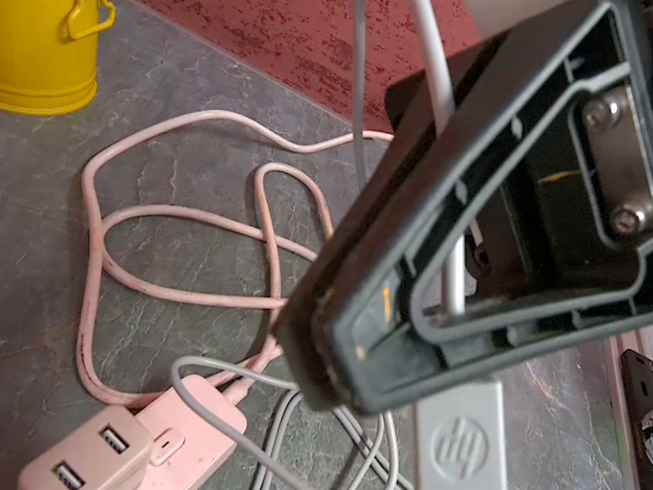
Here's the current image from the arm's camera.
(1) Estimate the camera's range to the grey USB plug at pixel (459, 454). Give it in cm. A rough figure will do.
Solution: That's 8 centimeters.
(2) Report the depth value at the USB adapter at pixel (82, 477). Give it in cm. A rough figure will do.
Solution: About 21 centimeters.
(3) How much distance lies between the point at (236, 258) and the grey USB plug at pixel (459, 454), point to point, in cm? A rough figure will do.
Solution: Approximately 33 centimeters.
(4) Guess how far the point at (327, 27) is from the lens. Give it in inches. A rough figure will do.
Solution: Looks like 24 inches.
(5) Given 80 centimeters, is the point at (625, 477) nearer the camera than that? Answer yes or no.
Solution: yes
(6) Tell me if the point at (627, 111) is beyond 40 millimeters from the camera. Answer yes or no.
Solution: yes
